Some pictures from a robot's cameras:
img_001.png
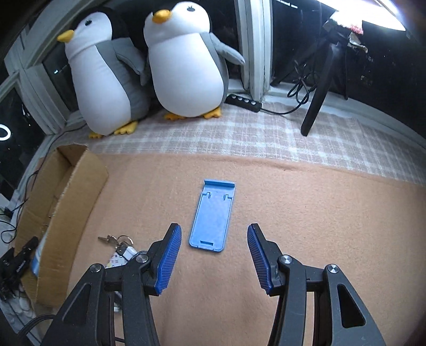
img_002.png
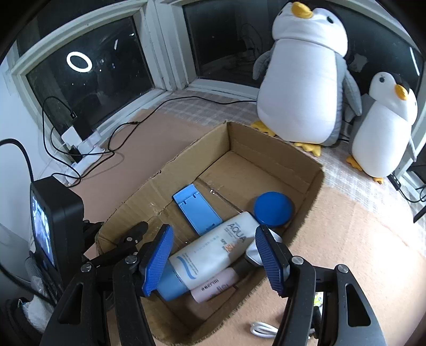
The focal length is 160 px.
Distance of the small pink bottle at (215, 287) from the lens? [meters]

approx. 0.149 m

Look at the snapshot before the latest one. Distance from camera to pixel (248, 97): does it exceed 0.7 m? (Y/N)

N

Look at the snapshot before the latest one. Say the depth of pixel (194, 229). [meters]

approx. 0.166 m

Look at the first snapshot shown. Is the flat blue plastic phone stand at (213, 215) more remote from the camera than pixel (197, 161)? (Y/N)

N

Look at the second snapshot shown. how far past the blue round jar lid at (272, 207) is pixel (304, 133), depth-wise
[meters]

approx. 0.047 m

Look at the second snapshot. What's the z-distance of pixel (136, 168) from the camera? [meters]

approx. 0.301 m

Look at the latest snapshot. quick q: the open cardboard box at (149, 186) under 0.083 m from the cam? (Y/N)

N

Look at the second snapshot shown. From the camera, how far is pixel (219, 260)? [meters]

approx. 0.161 m

